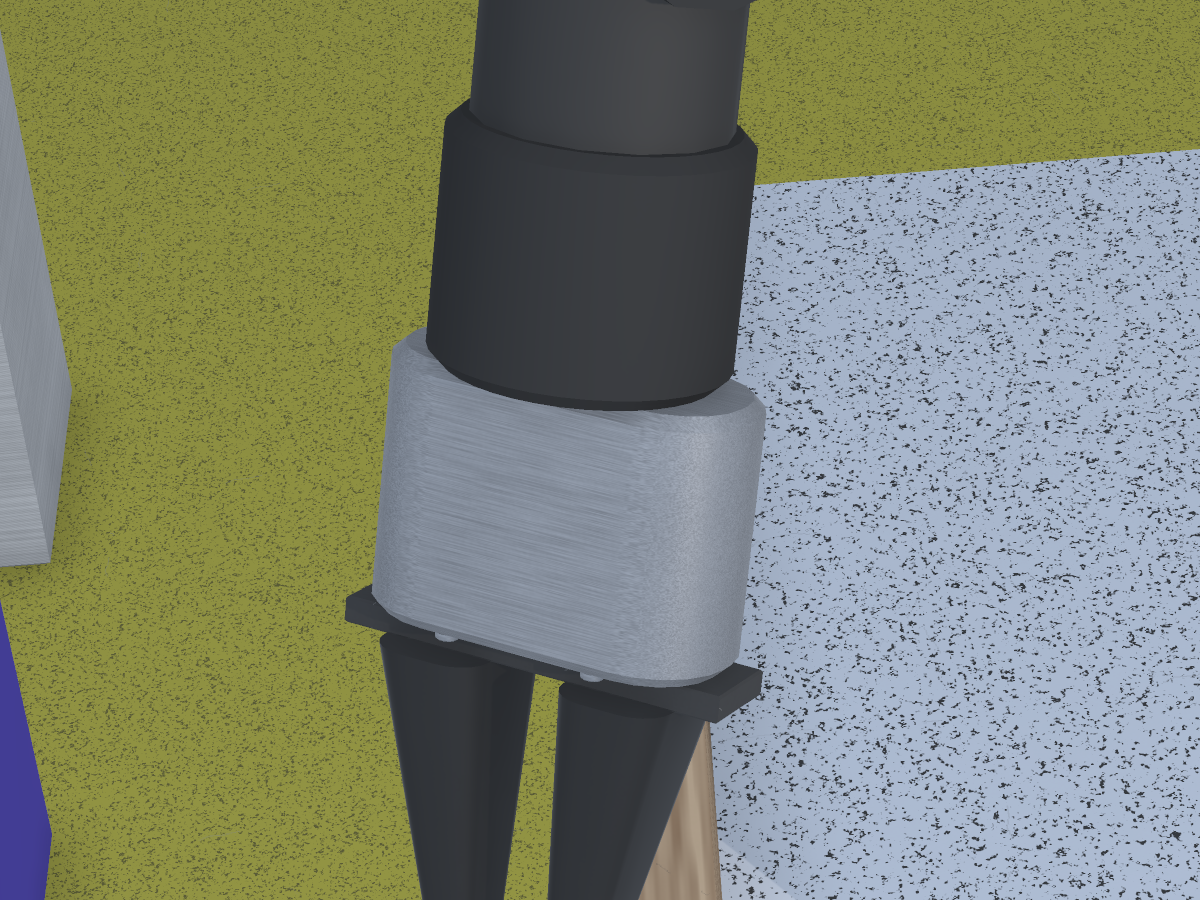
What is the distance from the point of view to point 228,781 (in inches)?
92.42

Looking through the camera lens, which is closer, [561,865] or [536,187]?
[536,187]

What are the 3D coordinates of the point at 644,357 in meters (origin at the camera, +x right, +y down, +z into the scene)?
(0.009, -0.018, 0.813)

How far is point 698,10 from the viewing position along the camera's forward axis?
80.0cm

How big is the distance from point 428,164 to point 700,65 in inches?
79.95

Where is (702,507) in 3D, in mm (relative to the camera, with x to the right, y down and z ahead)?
(20, 11, 824)

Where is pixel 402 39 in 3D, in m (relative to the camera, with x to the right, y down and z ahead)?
(-0.141, -0.293, 2.956)

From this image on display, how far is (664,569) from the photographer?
826mm

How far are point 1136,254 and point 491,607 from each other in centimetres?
55.1

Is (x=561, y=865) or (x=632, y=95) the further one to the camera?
(x=561, y=865)

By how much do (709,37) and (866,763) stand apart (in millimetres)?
404

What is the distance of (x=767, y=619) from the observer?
1.220 m

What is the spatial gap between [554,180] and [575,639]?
9.7 centimetres

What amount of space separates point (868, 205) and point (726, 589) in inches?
22.15

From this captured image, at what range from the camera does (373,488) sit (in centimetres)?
254.9

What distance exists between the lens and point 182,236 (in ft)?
9.127

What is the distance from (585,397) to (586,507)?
0.027 metres

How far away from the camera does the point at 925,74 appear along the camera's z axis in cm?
286.5

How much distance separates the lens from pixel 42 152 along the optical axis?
2.877m

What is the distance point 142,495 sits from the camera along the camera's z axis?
2562 millimetres
